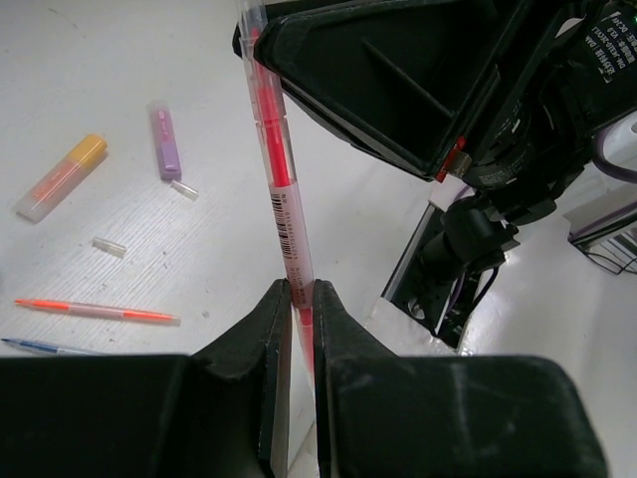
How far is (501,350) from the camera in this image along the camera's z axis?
0.549 metres

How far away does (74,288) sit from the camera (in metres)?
0.379

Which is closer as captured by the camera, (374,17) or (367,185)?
(374,17)

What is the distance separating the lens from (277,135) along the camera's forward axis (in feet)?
0.428

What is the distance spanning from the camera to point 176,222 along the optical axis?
45.0 cm

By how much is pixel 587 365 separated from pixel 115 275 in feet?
2.226

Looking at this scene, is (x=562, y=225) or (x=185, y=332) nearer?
(x=185, y=332)

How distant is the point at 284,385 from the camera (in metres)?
0.093

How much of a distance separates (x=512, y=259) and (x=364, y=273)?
28.7 cm

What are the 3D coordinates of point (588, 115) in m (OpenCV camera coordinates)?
(0.140, -0.068, 0.202)

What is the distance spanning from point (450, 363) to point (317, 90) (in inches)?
4.07

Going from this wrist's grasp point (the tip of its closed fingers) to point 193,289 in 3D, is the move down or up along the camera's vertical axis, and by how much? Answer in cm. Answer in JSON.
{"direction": "down", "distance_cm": 3.2}

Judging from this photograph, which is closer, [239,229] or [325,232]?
[239,229]

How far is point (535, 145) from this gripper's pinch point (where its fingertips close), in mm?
180

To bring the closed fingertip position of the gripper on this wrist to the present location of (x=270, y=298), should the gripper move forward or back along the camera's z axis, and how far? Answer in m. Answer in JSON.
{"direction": "back", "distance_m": 0.031}

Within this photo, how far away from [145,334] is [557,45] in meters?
0.401

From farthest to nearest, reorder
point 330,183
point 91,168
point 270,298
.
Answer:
point 330,183
point 91,168
point 270,298

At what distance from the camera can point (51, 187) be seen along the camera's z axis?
1.322ft

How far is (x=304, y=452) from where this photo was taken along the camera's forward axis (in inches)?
15.43

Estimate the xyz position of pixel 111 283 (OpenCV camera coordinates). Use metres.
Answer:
(-0.214, 0.039, 0.395)

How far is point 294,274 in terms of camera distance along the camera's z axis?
14.7 cm

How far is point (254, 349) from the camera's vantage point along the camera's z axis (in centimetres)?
8.1

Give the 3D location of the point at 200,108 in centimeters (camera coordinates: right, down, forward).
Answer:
(-16.7, -18.9, 53.6)

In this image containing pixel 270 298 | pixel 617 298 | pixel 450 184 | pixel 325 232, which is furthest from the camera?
pixel 617 298

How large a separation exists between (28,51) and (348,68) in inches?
21.23

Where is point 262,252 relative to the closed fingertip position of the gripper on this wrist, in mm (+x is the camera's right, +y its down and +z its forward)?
(-66, -7, 326)

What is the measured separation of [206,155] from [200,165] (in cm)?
1.8
